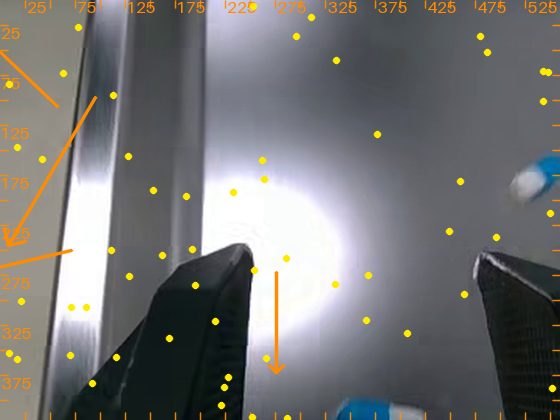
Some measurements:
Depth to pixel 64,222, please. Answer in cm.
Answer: About 13.6 centimetres.
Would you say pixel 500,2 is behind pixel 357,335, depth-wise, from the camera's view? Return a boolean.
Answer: True
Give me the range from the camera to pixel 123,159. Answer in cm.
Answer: Around 15.0 centimetres.
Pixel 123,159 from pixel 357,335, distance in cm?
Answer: Best guess: 7.3 centimetres.
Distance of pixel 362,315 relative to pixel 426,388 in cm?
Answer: It comes to 2.5 centimetres.
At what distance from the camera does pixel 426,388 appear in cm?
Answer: I'd say 15.0 centimetres.
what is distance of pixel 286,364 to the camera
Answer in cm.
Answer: Close to 15.0 centimetres.
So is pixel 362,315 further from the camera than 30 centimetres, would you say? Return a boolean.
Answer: False
